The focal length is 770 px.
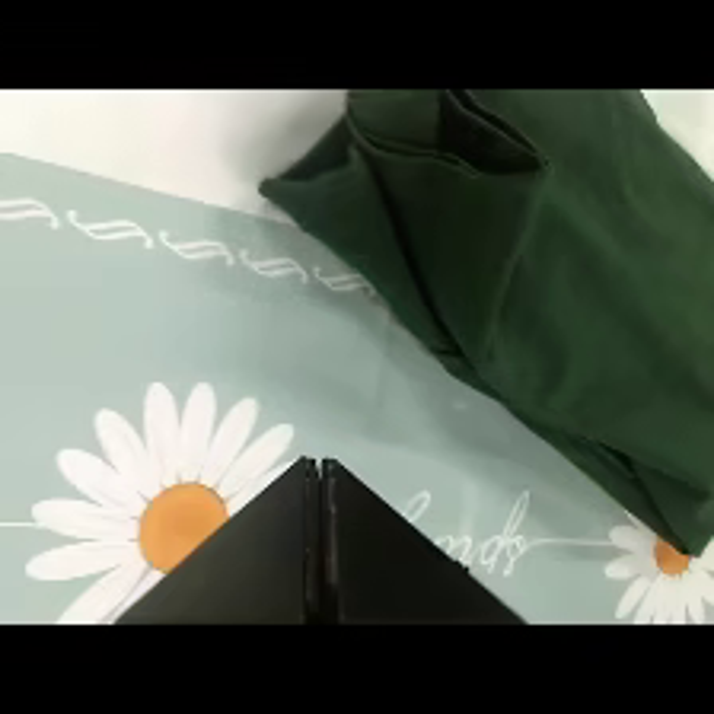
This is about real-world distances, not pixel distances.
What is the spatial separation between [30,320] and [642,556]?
1.173 ft

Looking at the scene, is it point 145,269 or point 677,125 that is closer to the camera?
point 145,269

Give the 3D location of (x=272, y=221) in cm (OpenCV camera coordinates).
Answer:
(-2.5, -6.2, 31.9)

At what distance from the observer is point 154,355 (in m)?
0.298

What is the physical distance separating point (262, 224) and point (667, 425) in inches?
9.19

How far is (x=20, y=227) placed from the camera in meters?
0.272

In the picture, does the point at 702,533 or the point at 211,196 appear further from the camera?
the point at 702,533

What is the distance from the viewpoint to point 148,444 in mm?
298

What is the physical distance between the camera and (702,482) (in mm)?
404

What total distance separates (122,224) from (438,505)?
0.641 ft

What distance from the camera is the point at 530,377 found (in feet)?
1.156

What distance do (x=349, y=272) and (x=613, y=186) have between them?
0.161 m

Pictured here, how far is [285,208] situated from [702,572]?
1.144 ft

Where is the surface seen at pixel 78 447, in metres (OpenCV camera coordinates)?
(-0.095, 0.029, 0.286)

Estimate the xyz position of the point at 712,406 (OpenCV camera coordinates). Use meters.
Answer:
(0.200, 0.020, 0.404)

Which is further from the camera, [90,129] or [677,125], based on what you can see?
[677,125]

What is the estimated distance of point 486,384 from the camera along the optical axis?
1.167ft

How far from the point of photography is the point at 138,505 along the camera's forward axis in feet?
0.977

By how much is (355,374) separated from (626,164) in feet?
0.630

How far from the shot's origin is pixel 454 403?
1.218ft

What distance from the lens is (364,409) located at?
1.138 ft
